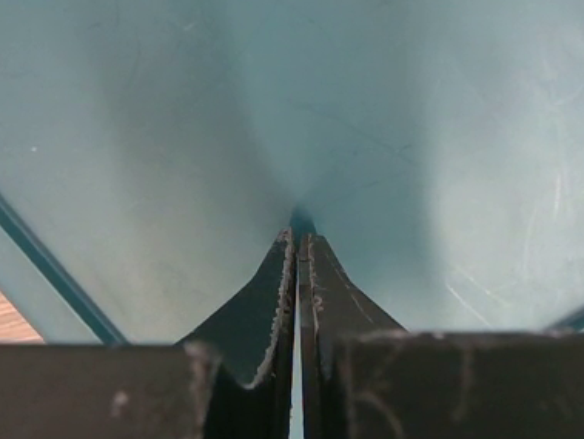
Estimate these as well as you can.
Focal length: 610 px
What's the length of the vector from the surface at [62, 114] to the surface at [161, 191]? ~3.1 centimeters
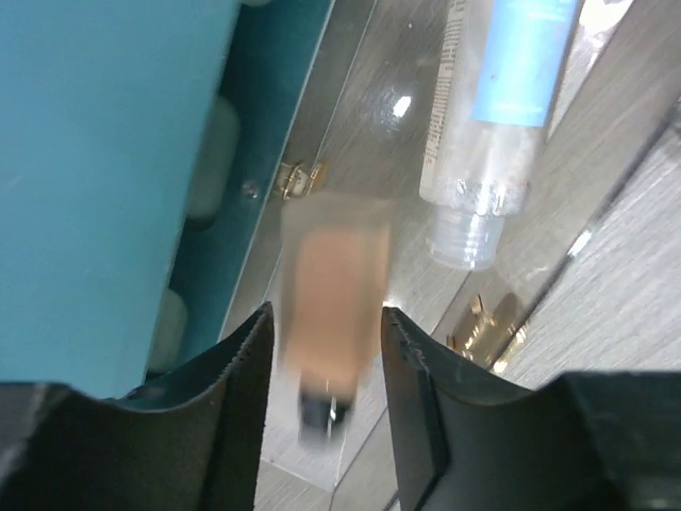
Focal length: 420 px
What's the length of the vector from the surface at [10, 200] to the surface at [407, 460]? ~15.3 centimeters
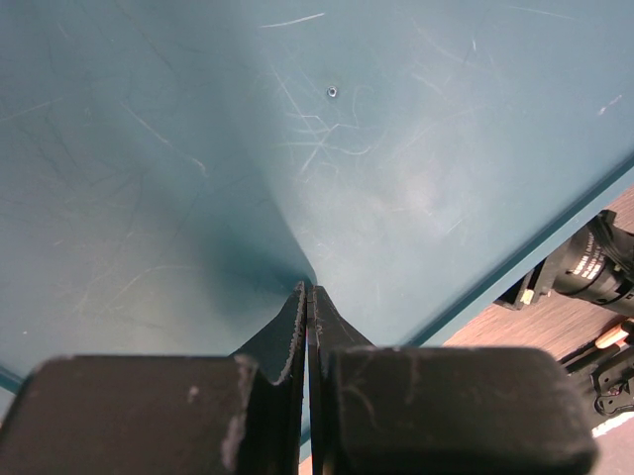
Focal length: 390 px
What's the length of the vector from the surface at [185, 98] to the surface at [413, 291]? ~11.2 centimeters
